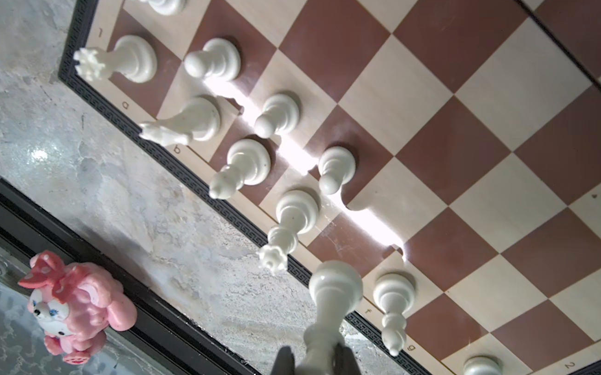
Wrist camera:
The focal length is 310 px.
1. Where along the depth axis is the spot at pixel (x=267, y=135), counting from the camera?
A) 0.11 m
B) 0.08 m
A) 0.11 m
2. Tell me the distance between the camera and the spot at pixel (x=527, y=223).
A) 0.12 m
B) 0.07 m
A) 0.12 m
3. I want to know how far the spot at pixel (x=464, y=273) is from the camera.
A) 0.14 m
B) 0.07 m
A) 0.14 m
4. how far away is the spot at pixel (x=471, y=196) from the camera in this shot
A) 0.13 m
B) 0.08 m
A) 0.13 m
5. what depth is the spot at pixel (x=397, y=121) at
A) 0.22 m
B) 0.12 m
B) 0.12 m
